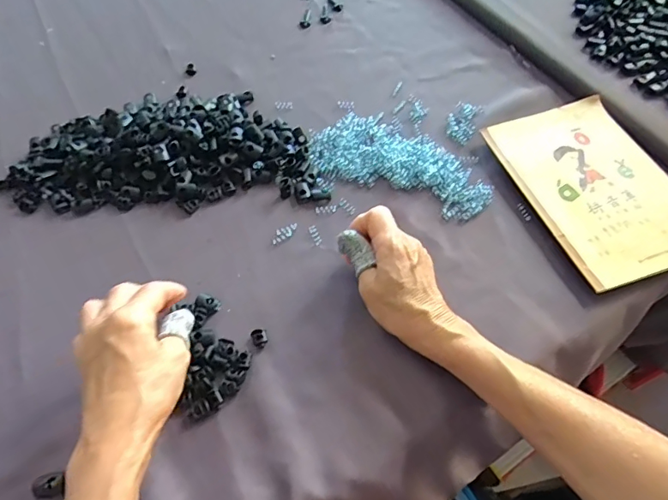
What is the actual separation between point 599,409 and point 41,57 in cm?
73.2

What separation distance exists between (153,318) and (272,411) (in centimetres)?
11.6

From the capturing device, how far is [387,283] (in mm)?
373

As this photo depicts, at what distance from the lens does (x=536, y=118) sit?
1.733ft

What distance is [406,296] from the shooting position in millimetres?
369

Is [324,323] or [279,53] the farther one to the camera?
[279,53]

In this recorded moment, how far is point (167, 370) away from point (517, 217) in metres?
0.35

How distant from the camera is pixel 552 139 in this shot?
51.7cm

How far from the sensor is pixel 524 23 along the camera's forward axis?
0.62 metres

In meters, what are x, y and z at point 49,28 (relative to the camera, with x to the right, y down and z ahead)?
(-0.390, -0.304, 0.667)

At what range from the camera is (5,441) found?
14.73 inches

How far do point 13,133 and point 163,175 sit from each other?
8.39 inches

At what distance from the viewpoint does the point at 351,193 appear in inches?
19.44

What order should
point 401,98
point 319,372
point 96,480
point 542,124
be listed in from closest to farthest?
point 96,480 < point 319,372 < point 542,124 < point 401,98

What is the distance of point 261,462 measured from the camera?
35.3 cm

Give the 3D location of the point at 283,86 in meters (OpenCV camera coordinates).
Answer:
(-0.062, -0.200, 0.590)

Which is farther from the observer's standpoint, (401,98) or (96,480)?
(401,98)

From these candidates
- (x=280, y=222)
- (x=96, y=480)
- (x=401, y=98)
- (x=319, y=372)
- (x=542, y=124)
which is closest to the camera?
(x=96, y=480)

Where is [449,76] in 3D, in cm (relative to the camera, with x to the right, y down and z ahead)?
(14.2, -21.3, 59.3)

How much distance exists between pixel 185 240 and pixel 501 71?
43.2cm

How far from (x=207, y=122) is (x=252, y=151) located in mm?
61

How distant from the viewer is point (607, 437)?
29.5 cm

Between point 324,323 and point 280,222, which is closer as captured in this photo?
point 324,323
